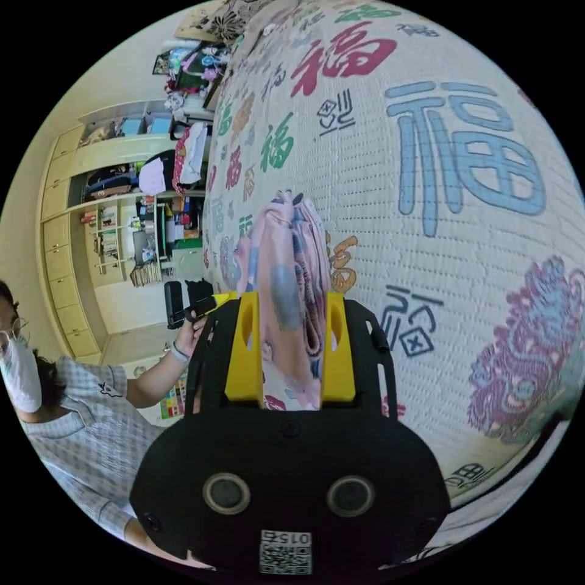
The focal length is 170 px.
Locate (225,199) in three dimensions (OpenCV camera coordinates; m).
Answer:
(-0.201, -0.278, 0.421)

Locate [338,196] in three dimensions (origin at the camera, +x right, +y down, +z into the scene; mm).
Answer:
(42, -99, 149)

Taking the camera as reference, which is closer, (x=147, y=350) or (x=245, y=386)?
(x=245, y=386)

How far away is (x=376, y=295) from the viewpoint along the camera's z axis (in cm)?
14.0

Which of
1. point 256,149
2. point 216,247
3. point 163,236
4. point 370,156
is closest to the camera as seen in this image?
point 370,156

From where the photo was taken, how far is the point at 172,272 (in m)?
1.939

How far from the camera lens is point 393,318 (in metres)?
0.131

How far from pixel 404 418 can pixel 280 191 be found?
12.33 inches

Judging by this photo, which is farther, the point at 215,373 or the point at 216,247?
the point at 216,247

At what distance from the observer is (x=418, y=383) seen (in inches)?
4.56

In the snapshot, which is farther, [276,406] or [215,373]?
[276,406]

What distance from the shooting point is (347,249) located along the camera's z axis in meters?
0.154

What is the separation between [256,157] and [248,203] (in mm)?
93

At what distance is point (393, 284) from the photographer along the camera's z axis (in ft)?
0.413

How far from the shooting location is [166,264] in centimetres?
182.7

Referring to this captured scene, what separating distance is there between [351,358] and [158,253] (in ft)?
7.858

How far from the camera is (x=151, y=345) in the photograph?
1813 millimetres

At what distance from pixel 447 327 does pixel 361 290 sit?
81mm

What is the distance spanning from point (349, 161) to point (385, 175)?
1.69 inches

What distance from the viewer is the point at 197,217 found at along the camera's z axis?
2.045 meters

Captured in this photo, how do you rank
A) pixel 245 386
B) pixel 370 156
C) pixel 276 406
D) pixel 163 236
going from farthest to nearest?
pixel 163 236 → pixel 276 406 → pixel 370 156 → pixel 245 386

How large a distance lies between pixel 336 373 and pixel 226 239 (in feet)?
1.554

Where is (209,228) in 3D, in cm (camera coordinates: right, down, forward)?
(-35.0, -27.9, 61.5)
